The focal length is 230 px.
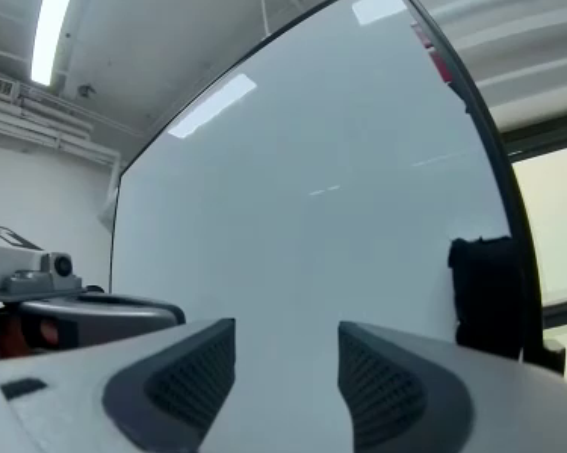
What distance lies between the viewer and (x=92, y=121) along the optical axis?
7.224ft

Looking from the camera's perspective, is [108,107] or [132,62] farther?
[108,107]

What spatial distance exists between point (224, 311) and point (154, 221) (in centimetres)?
37.6

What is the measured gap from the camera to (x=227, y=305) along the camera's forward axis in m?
0.38

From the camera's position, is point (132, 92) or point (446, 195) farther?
point (132, 92)

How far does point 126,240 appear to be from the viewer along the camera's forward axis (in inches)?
29.27

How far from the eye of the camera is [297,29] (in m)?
0.37

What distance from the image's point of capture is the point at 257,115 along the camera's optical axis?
1.302 ft

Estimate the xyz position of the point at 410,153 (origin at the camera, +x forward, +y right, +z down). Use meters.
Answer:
(0.230, 0.144, -0.083)

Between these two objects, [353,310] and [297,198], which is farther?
[297,198]

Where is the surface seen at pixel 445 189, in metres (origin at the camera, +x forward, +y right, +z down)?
(0.205, 0.169, -0.037)

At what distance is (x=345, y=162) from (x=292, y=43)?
29.9cm

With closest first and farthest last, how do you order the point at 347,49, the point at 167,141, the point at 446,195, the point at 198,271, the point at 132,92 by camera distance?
the point at 446,195 → the point at 347,49 → the point at 198,271 → the point at 167,141 → the point at 132,92

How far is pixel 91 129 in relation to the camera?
83.10 inches

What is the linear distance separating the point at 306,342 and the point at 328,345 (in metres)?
0.03

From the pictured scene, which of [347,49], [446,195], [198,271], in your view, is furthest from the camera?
[198,271]

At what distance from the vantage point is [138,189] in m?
0.74

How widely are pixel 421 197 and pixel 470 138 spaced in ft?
0.28

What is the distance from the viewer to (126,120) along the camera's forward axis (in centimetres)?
239.5

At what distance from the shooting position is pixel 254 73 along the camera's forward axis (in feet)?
1.40

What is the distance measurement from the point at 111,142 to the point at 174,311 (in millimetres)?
3244

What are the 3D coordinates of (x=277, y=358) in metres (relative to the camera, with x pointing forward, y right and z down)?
(0.304, -0.010, 0.189)

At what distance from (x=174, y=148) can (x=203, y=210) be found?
274mm
